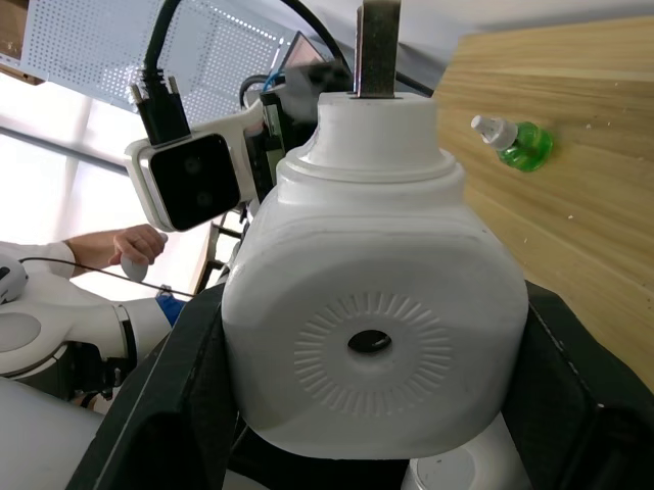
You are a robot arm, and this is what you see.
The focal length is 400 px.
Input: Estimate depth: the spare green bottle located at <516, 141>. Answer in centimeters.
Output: 39.1 cm
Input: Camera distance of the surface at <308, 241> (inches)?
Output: 2.6 in
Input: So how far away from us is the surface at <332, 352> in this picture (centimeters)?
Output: 7.7 cm
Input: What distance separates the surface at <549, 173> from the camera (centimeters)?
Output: 39.9 cm
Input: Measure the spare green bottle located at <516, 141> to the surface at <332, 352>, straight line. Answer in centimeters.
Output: 38.6 cm
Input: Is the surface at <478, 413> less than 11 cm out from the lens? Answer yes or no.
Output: yes
